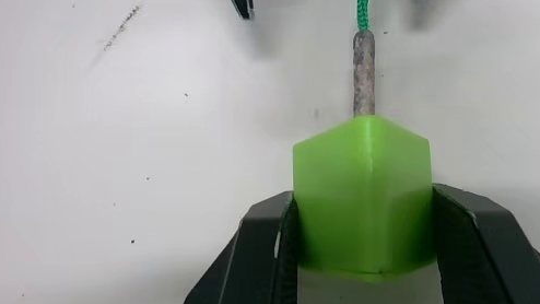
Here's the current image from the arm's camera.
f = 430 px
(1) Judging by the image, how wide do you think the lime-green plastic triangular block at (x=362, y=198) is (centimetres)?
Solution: 3cm
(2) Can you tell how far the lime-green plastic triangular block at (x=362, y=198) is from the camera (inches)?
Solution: 3in
